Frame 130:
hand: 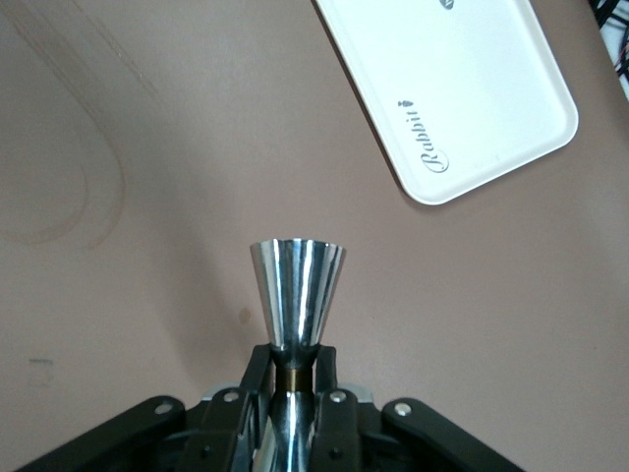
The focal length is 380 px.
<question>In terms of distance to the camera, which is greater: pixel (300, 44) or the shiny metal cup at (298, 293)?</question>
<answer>Pixel (300, 44)</answer>
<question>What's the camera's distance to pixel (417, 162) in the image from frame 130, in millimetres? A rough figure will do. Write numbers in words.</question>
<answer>Four hundred two millimetres</answer>
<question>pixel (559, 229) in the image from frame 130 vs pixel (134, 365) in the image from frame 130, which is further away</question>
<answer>Pixel (559, 229) in the image from frame 130</answer>
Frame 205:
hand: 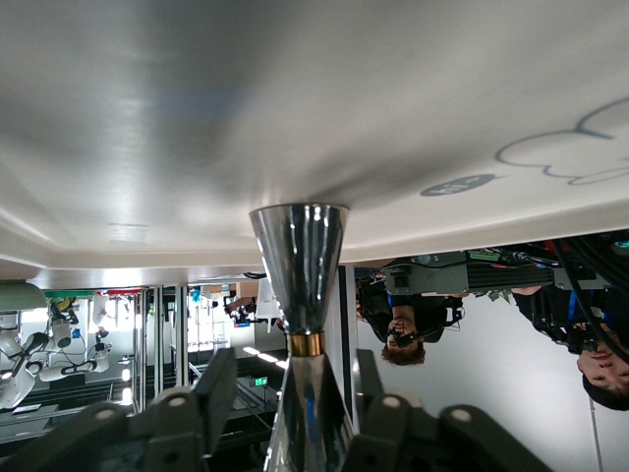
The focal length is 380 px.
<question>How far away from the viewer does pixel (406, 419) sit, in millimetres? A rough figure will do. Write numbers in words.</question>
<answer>One hundred nine millimetres</answer>
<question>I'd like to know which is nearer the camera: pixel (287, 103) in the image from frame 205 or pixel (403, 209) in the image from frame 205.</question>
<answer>Pixel (287, 103) in the image from frame 205</answer>
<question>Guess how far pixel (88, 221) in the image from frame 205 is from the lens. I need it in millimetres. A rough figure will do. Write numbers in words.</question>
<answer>One hundred forty-seven millimetres</answer>
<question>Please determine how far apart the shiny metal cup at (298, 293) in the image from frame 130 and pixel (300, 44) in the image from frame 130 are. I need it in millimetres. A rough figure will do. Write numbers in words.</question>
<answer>Three hundred twenty-nine millimetres</answer>
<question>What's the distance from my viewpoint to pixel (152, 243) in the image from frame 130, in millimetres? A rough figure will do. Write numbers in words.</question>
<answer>Three hundred sixty-six millimetres</answer>
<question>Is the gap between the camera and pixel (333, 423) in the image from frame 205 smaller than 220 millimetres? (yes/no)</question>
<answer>Yes</answer>
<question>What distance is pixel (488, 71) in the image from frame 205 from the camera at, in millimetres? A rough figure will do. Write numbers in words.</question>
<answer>Fifty-four millimetres</answer>
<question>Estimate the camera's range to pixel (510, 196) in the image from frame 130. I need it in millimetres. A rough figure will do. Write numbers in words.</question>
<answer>Four hundred sixteen millimetres</answer>
